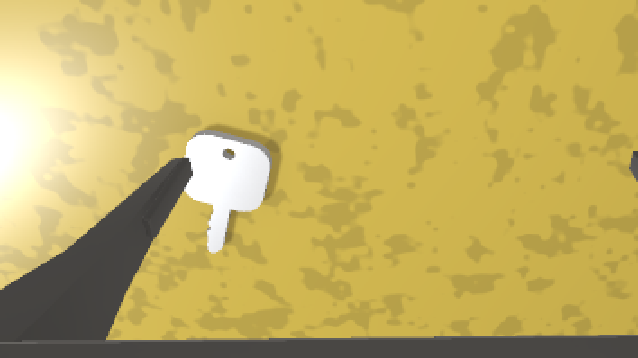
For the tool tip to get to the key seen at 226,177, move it 5.8 cm left, 3.4 cm down and 4.5 cm forward.
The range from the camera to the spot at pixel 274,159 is 18.1 cm.
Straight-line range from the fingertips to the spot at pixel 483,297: 10.3 cm.
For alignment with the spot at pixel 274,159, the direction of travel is left.
